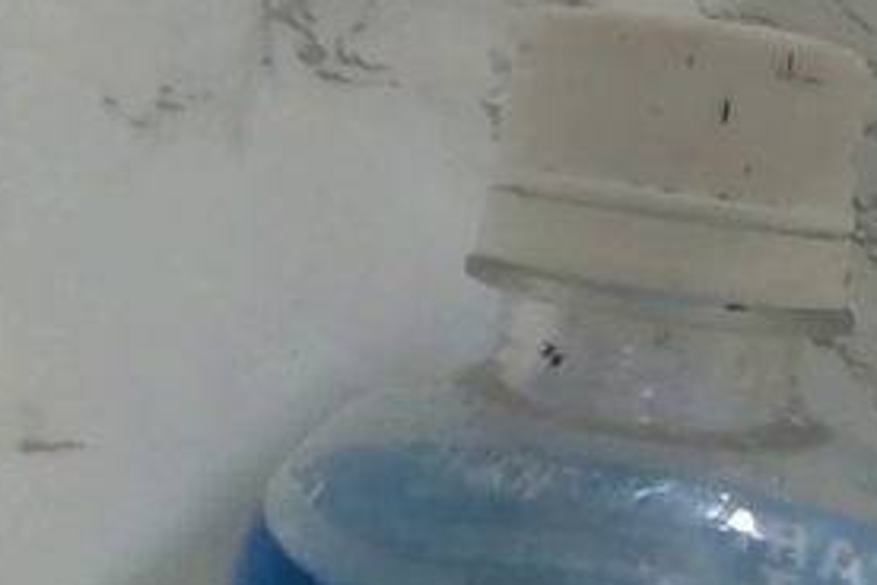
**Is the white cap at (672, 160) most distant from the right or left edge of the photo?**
Left

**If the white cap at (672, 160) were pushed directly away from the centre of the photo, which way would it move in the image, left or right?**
Right

